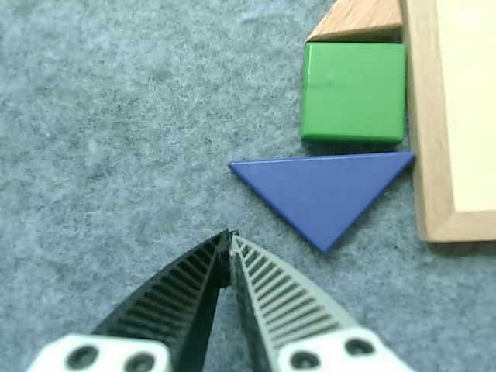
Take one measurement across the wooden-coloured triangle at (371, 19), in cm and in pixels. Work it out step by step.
Physical span ≈ 2.7 cm
Edge pixels: (320, 20), (402, 19)
Span in pixels = sqrt((402 - 320)^2 + (20 - 19)^2) = 82 px
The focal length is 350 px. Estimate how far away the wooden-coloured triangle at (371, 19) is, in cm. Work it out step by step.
Depth = focal length * physical span / span in pixels = 350 * 2.7 / 82 = 11.5 cm
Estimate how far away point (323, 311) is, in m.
0.084
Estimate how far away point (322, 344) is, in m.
0.072
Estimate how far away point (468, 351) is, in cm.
11.8
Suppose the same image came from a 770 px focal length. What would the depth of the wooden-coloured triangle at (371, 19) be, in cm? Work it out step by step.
Depth = focal length * physical span / span in pixels = 770 * 2.7 / 82 = 25.4 cm
